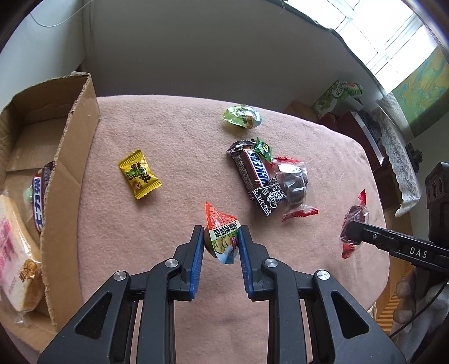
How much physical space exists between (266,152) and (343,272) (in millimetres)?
219

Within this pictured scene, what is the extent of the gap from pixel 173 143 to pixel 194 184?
0.053 metres

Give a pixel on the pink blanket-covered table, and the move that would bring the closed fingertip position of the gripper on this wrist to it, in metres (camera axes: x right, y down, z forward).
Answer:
[174, 135], offset (-0.053, -0.094, 0.055)

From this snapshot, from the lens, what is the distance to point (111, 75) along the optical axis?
466mm

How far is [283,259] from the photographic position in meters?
0.173

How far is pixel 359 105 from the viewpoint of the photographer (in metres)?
0.623

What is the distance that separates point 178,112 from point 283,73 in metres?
0.645

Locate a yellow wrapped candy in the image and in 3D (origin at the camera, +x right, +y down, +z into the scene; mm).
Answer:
(139, 175), at (-76, -10, 147)

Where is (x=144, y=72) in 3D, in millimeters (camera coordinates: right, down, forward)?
(-293, -435, 507)

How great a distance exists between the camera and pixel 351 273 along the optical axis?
0.195 m

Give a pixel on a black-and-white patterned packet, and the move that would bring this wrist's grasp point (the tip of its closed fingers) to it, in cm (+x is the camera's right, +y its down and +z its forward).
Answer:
(268, 198), offset (4.7, -2.4, 3.5)

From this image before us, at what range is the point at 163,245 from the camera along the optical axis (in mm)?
142

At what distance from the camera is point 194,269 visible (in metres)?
0.077

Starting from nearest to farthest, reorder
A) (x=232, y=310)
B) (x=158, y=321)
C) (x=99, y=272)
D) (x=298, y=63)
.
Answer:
(x=158, y=321) → (x=99, y=272) → (x=232, y=310) → (x=298, y=63)

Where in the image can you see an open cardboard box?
(67, 157)

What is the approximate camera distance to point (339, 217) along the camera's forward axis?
227 mm

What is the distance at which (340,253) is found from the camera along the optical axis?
0.663 feet

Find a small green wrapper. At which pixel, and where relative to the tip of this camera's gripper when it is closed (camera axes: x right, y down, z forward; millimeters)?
(264, 149), offset (52, -80, 68)

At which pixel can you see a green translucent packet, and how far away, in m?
(243, 116), 0.205 m

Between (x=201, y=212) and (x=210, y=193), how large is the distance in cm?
2.2

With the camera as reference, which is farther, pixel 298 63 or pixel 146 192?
pixel 298 63

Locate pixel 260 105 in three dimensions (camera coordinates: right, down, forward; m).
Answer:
(0.195, -0.413, 0.786)

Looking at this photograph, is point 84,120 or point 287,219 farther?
point 287,219
